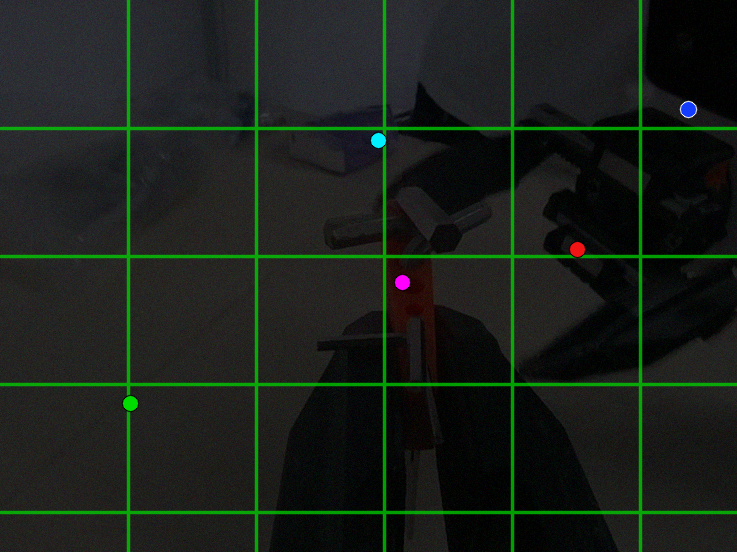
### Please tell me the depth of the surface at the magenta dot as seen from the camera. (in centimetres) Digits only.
9.0

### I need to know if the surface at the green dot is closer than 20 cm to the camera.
No

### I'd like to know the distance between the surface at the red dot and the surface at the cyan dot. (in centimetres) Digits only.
48.4

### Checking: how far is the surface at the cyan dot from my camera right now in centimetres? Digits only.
62.8

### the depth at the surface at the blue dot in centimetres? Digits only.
15.2

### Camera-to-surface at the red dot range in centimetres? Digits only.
17.8

